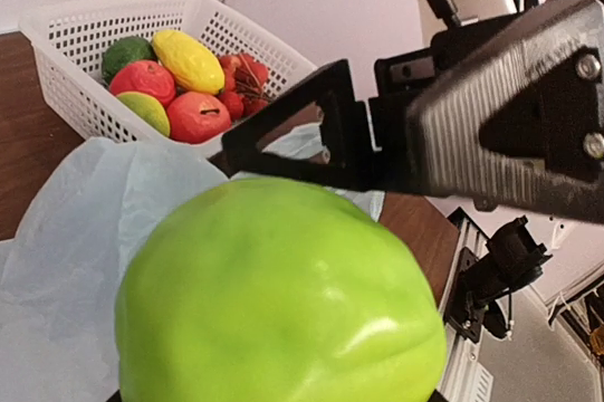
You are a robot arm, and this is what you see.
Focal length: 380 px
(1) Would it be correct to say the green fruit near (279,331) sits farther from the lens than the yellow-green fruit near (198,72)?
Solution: no
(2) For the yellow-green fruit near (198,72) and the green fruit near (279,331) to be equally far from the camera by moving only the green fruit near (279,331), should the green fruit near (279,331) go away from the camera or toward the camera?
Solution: away from the camera
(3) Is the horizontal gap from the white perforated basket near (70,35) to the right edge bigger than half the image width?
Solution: yes
